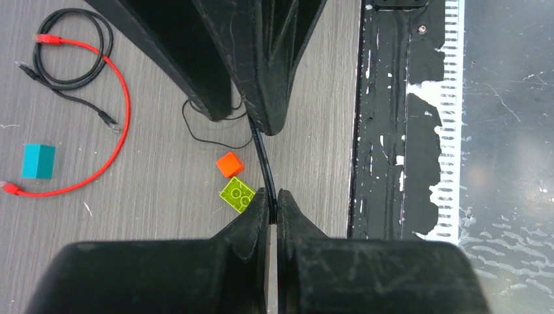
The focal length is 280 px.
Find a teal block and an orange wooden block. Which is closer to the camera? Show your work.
Teal block: at (39, 154), depth ~ 40.4 cm
Orange wooden block: at (229, 165), depth ~ 36.6 cm
Depths: 36.6 < 40.4
Closer: orange wooden block
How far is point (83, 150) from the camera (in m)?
0.42
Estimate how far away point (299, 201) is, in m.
0.37
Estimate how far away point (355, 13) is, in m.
0.39
